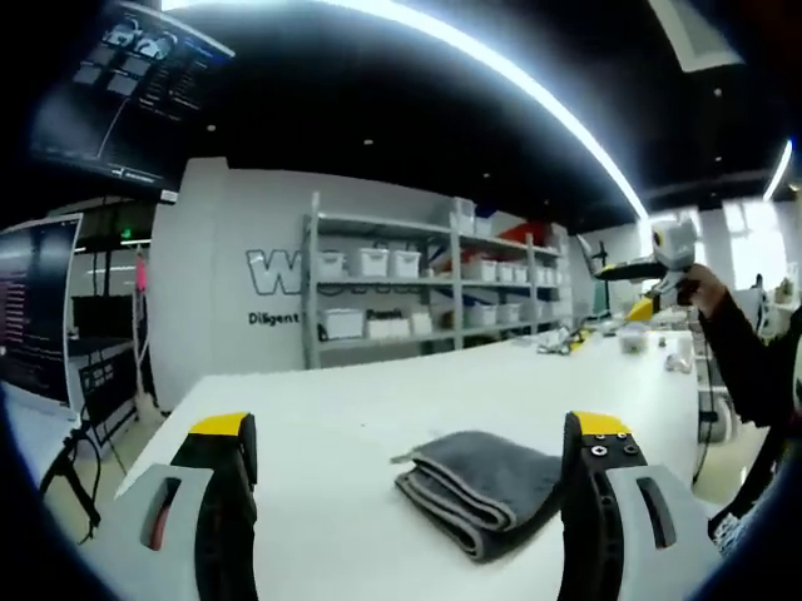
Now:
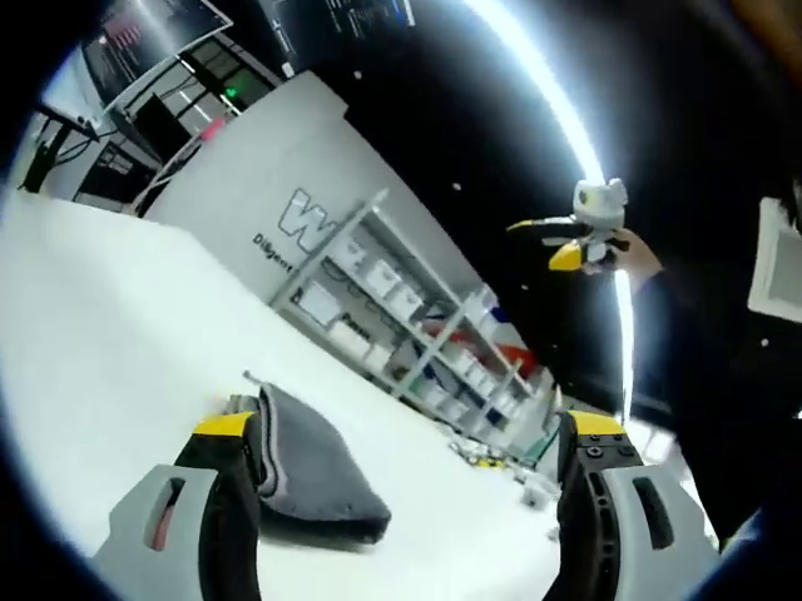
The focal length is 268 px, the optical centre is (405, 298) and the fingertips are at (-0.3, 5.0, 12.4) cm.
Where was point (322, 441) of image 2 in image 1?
[489, 452]
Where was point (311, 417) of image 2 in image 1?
[462, 441]
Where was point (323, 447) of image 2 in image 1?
[495, 456]
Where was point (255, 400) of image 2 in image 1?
[415, 470]
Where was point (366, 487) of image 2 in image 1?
[543, 455]
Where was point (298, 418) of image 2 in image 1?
[457, 453]
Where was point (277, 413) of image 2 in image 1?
[445, 466]
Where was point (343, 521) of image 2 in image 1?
[552, 491]
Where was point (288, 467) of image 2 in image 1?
[498, 496]
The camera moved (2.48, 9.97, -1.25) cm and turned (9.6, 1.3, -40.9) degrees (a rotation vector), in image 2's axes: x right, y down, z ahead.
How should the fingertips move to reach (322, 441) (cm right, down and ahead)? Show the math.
Same point in image 1: (489, 452)
Lens distortion: too large to triangulate
Depth by eye ≈ 27.3 cm
Right of the camera ≈ -9.8 cm
Down from the camera ≈ 16.9 cm
Offset = (right, down, depth) - fingertips = (-9.8, 16.9, 27.3) - (-0.3, 5.0, 12.4) = (-9.5, 11.9, 14.9) cm
Between the fingers? no
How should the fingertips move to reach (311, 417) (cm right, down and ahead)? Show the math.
Same point in image 1: (462, 441)
Lens distortion: too large to triangulate
Depth by eye ≈ 31.2 cm
Right of the camera ≈ -12.4 cm
Down from the camera ≈ 15.7 cm
Offset = (right, down, depth) - fingertips = (-12.4, 15.7, 31.2) - (-0.3, 5.0, 12.4) = (-12.1, 10.7, 18.8) cm
Between the fingers? no
